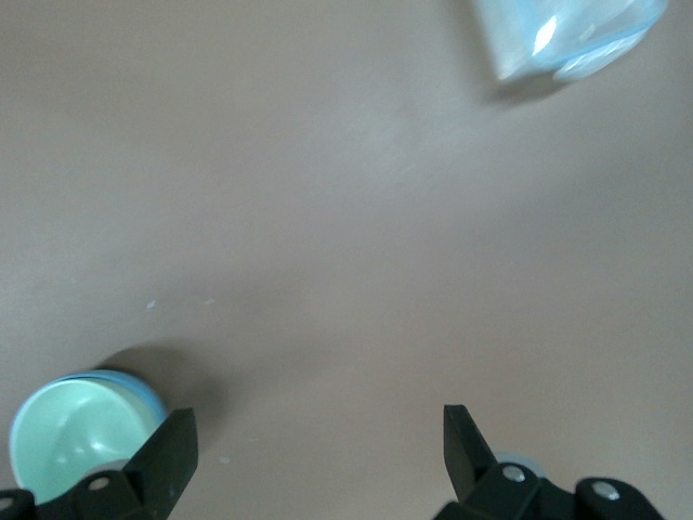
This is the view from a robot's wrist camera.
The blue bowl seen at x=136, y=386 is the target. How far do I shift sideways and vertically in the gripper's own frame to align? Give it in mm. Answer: Left: 194 millimeters, down: 89 millimeters.
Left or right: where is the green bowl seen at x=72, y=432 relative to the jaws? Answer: Left.
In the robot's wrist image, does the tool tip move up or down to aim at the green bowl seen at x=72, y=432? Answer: Down.
